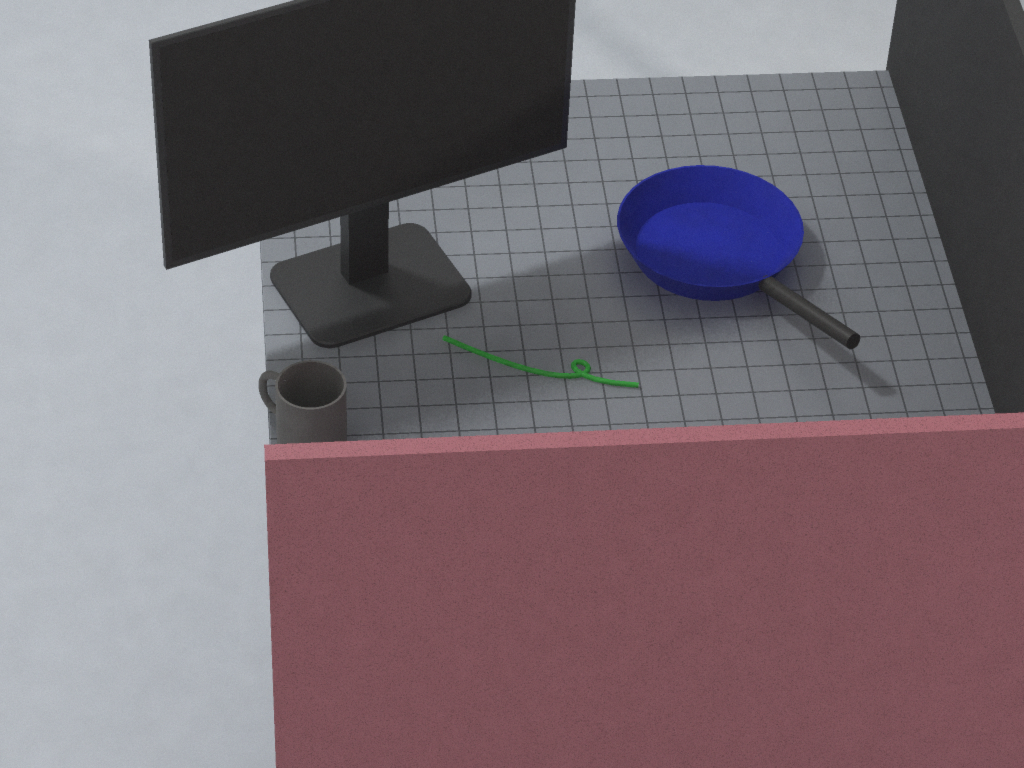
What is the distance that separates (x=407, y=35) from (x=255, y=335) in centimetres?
139.2

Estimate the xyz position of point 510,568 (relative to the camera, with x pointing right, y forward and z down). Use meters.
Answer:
(-0.001, 2.688, 0.176)

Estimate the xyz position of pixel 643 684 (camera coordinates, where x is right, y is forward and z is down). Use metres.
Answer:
(0.132, 2.827, 0.301)

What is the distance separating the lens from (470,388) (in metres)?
3.444

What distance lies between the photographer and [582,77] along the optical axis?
5.169 m

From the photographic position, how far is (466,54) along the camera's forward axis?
338.4 centimetres

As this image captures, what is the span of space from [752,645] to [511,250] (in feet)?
3.170

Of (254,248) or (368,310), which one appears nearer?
(368,310)

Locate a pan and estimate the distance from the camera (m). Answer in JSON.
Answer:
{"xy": [718, 238], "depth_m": 3.657}

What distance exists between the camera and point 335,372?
3.324m

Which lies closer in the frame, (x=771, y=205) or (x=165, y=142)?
(x=165, y=142)

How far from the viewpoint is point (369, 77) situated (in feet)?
10.937

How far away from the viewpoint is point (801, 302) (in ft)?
11.460

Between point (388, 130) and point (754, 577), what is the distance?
918 mm

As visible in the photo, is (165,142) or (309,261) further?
(309,261)

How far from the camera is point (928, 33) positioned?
369.9cm

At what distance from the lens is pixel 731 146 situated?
3.801m

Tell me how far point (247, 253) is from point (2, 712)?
1050mm
